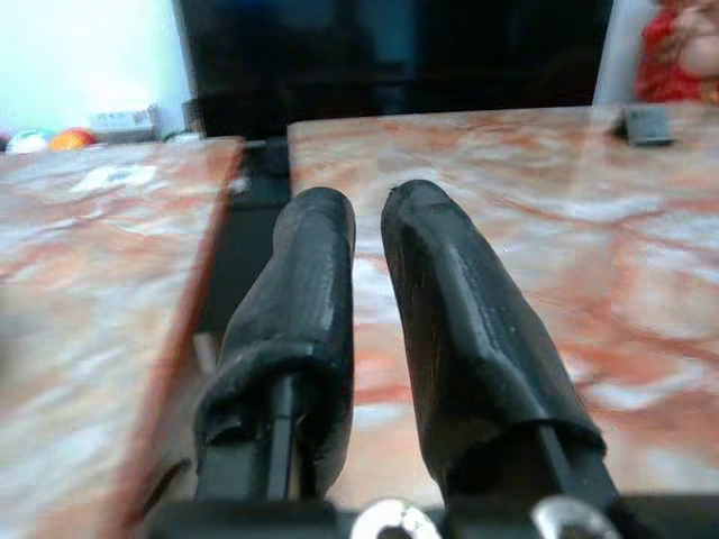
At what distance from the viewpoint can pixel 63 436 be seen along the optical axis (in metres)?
0.257

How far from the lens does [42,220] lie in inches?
21.40

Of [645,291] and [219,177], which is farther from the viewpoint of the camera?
[219,177]

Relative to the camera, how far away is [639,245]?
1.322ft

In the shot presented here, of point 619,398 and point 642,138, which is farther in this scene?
point 642,138

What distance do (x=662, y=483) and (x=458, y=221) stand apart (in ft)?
0.678

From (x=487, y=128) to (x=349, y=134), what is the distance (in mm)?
248

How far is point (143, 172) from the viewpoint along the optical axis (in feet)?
2.296

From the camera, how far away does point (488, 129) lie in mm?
811

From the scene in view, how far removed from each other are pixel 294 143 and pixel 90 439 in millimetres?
595

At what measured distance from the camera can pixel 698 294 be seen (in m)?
0.336

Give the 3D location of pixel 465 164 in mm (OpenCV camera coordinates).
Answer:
(149, -138, 624)

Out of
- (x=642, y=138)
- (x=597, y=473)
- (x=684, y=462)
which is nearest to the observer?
(x=597, y=473)

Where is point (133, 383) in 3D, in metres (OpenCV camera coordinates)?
(-0.144, 0.076, 0.292)

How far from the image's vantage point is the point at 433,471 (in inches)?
3.16

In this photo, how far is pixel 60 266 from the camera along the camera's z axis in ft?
1.435

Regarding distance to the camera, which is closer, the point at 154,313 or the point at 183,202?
the point at 154,313

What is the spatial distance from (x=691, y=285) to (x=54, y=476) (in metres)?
0.436

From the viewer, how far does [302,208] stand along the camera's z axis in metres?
0.087

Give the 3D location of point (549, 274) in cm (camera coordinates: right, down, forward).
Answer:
(15.5, 0.7, 36.5)

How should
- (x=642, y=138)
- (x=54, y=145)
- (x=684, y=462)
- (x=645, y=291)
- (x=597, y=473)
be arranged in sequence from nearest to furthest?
(x=597, y=473), (x=684, y=462), (x=645, y=291), (x=642, y=138), (x=54, y=145)

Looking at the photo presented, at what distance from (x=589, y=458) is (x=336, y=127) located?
0.851m
